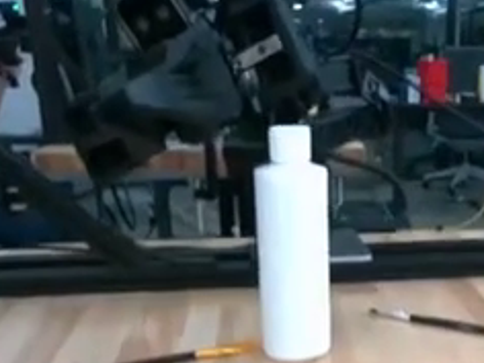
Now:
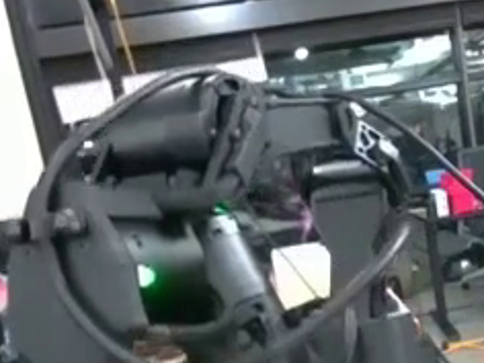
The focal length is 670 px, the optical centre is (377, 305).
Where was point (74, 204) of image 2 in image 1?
moved
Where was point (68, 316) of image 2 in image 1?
moved
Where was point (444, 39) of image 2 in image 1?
out of view
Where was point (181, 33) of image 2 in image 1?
out of view
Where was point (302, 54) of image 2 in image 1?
out of view
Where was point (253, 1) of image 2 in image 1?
out of view
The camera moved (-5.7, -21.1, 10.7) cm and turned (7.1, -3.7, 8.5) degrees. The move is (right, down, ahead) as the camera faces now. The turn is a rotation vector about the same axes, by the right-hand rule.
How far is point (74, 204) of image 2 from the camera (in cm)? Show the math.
Match in image 1: it moved, so can't triangulate
Estimated depth ~ 26.6 cm
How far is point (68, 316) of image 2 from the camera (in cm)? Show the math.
Match in image 1: it moved, so can't triangulate
Estimated depth ~ 25.2 cm
